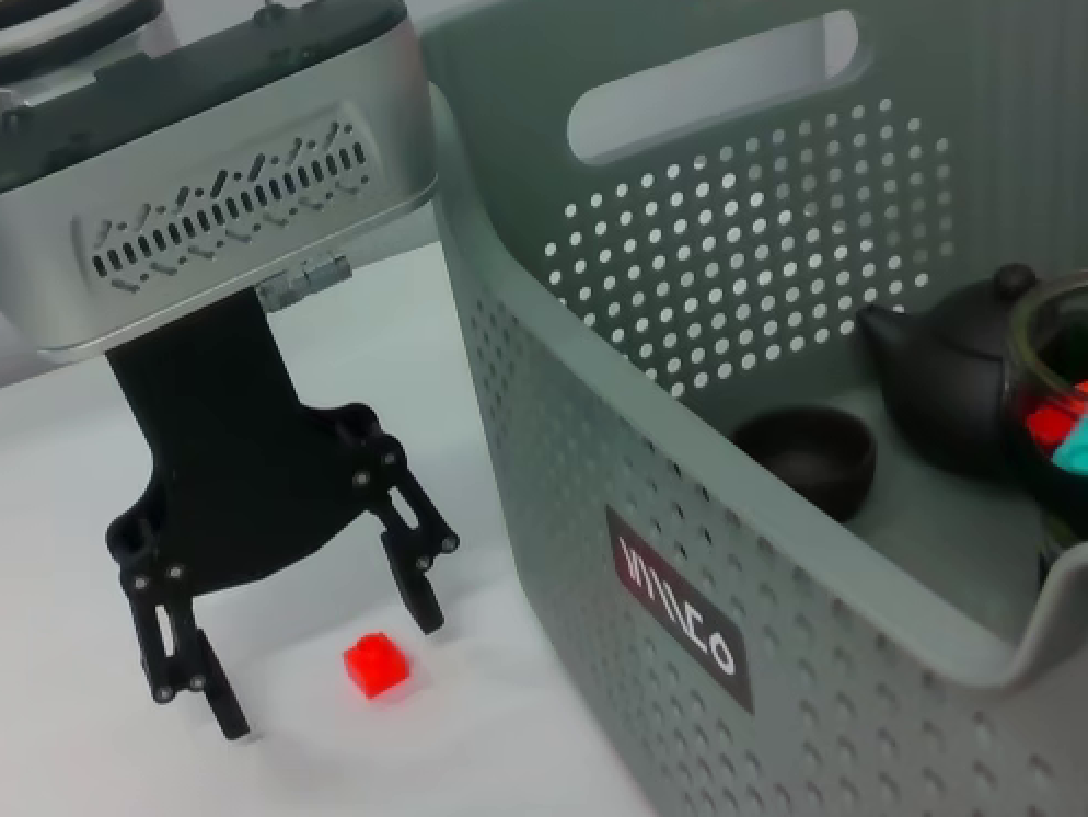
1. Looking from the camera, should the label 'the small red block @ column 377, row 664 is on the left of the black teapot' be rejected? Format: JSON
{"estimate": "no"}
2. In a copy of this image mirrored left-to-right, is the small red block @ column 377, row 664 to the right or left of the black teapot? Format: JSON
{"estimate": "right"}
3. Suppose the image is mirrored top-to-bottom; is the black teapot then positioned lower in it than the small red block @ column 377, row 664? Format: JSON
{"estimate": "yes"}
